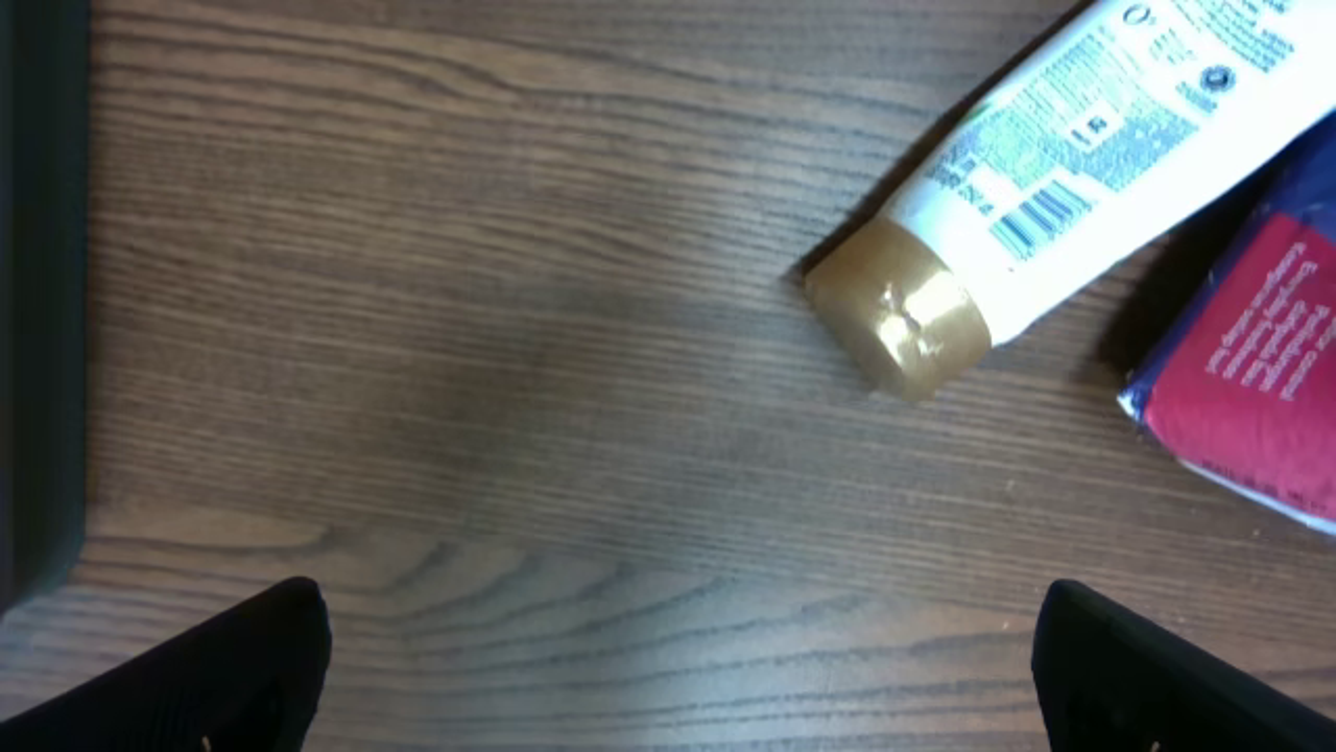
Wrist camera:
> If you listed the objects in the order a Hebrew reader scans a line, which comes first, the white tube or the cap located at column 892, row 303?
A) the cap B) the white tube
B
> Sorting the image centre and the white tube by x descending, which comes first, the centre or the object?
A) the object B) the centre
A
